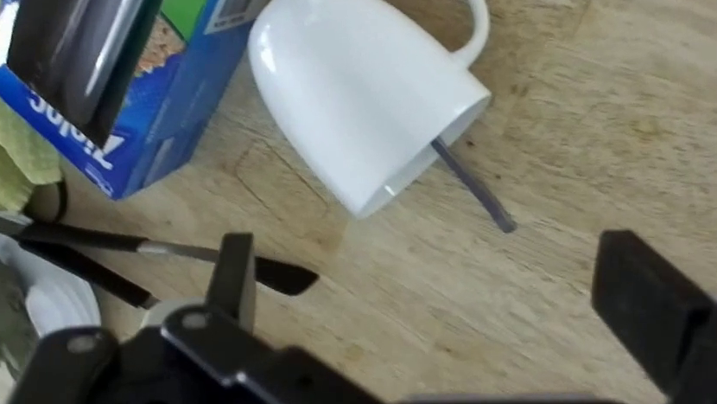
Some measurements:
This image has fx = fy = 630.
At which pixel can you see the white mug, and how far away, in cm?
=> [358, 82], 30 cm
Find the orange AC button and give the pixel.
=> I'd need a view that shows the orange AC button, and this one doesn't.
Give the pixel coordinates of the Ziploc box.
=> [202, 80]
